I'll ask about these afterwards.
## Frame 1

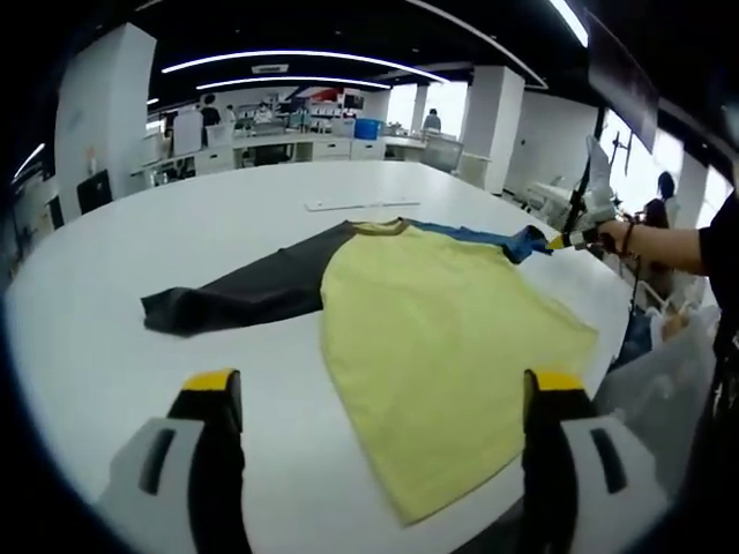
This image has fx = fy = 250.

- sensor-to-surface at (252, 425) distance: 148 mm
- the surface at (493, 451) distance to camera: 145 mm
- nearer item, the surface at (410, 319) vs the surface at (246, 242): the surface at (410, 319)
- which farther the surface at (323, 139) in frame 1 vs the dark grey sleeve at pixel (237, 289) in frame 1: the surface at (323, 139) in frame 1
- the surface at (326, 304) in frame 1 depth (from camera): 275 mm
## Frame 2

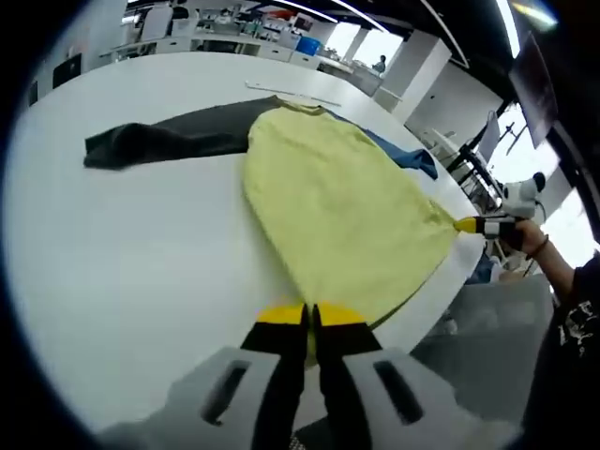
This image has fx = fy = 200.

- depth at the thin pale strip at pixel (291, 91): 459 mm
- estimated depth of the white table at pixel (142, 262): 113 mm
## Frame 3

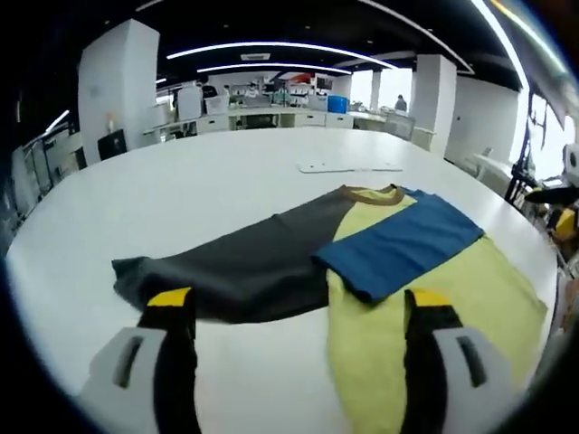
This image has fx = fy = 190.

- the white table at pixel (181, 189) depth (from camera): 338 mm
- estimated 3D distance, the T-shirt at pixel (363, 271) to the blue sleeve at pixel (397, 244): 71 mm
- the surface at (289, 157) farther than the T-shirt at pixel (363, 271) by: 314 mm
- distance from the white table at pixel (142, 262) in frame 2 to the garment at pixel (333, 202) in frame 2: 196 mm
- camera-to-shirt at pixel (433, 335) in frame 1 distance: 255 mm
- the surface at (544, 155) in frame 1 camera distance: 3585 mm
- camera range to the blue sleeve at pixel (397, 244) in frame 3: 218 mm
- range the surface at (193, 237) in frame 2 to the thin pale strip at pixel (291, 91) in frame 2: 486 mm
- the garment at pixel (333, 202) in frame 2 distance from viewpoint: 215 mm
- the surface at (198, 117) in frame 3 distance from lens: 1788 mm
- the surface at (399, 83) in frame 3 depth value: 3975 mm
